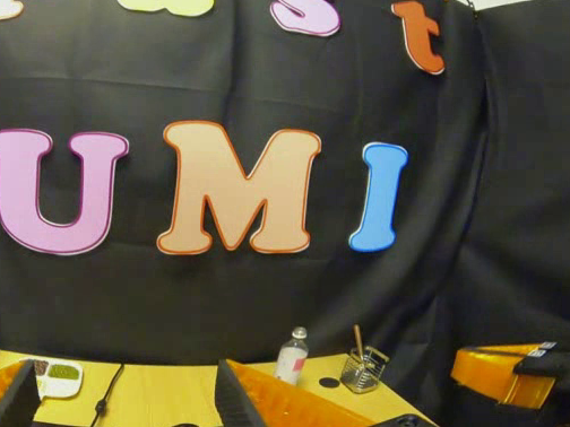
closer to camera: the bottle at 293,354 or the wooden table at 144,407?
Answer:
The wooden table.
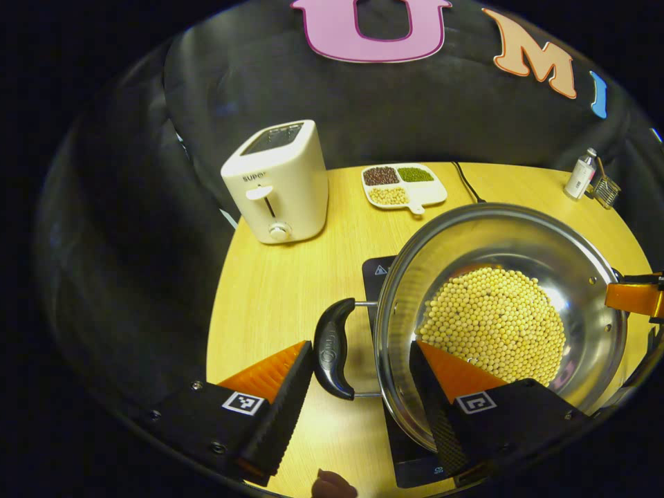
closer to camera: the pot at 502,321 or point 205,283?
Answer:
The pot at 502,321.
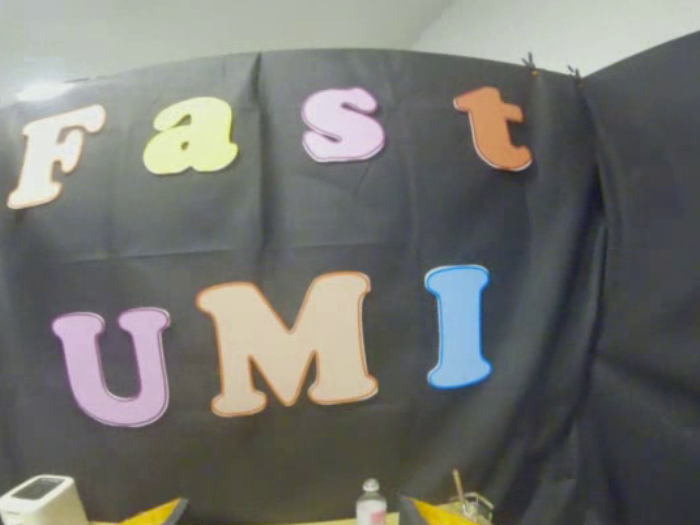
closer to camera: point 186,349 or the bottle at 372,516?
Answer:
The bottle at 372,516.
